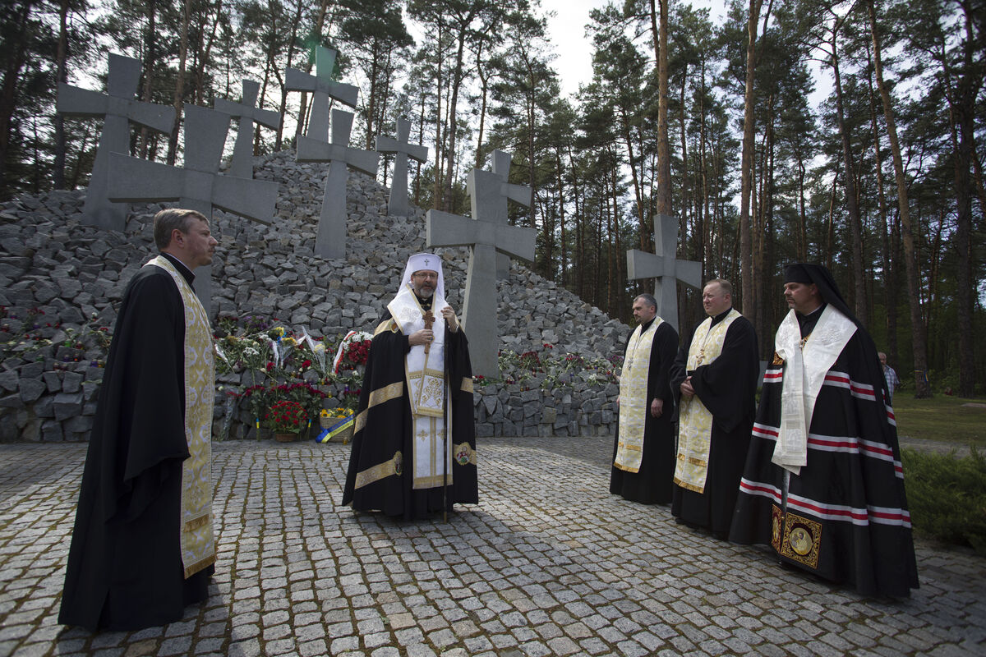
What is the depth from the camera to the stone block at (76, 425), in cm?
662.5
